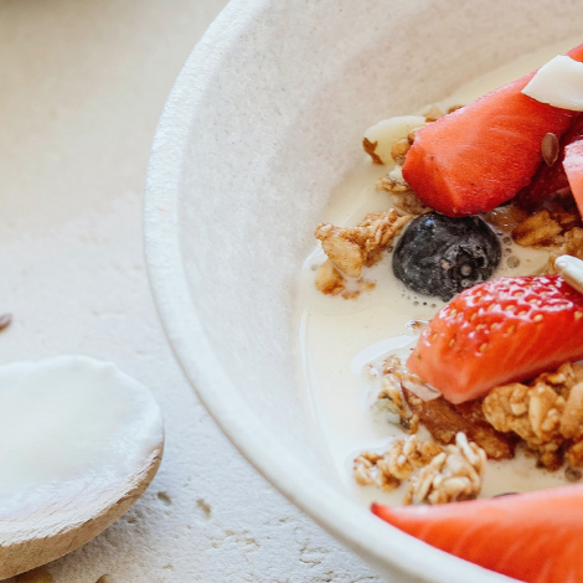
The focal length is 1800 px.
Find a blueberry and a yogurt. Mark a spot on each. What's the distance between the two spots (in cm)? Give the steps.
Blueberry: pixel (445, 254), depth ≈ 24.3 cm
Yogurt: pixel (26, 440), depth ≈ 25.2 cm
Gap across the image ≈ 6.4 cm
Depth gap = 25.2 - 24.3 = 0.9 cm
Distance = √(gap across the image² + depth gap²) = √(6.4² + 0.9²) = 6.5 cm
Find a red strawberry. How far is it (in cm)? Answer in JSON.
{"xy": [529, 330], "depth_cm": 22.3}
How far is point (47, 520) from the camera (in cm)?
24.3
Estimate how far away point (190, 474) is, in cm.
26.1
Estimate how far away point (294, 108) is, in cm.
25.9
